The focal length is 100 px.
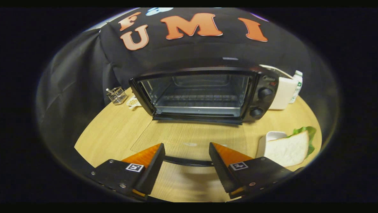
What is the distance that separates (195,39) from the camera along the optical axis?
48.7 cm

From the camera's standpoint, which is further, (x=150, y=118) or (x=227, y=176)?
(x=150, y=118)

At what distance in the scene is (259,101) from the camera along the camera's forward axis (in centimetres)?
19.8

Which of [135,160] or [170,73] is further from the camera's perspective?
[170,73]

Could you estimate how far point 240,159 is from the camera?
0.088 metres

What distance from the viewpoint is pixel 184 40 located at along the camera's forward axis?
503 mm

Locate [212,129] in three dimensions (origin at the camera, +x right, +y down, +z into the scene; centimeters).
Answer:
(6.8, 7.6, 29.0)

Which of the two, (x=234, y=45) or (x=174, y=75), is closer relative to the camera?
(x=174, y=75)

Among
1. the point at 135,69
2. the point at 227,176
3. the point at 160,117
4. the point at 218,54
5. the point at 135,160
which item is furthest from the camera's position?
the point at 135,69

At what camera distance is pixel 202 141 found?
0.269 meters

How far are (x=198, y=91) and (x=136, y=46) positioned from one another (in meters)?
0.642

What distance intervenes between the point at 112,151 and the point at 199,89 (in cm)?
46.7

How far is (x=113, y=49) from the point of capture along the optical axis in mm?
629

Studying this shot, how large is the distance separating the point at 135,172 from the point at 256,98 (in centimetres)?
24.9

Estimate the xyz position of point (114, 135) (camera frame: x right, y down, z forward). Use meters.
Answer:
(-0.333, 0.148, 0.361)

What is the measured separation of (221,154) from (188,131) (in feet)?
0.677

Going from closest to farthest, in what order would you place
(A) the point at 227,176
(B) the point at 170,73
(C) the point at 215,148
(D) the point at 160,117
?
(A) the point at 227,176
(C) the point at 215,148
(B) the point at 170,73
(D) the point at 160,117

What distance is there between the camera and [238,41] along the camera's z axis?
42.5 centimetres

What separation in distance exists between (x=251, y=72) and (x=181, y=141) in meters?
0.268

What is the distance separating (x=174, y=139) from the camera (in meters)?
0.295

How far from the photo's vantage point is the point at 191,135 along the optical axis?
0.292m

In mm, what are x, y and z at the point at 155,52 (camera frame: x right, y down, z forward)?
(-227, -438, 610)

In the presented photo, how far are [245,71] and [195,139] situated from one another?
0.235 m
